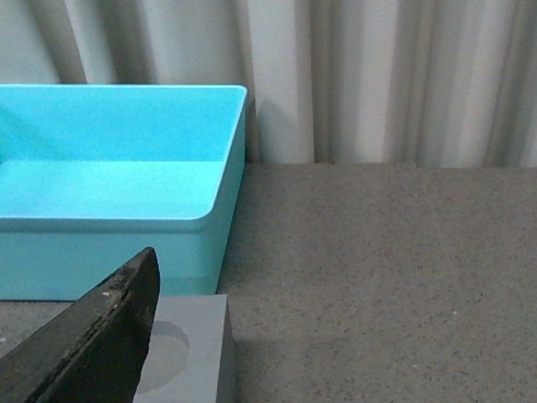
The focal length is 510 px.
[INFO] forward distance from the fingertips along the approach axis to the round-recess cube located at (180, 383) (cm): 10
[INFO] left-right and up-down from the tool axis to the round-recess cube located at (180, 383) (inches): left by 3 and down by 7
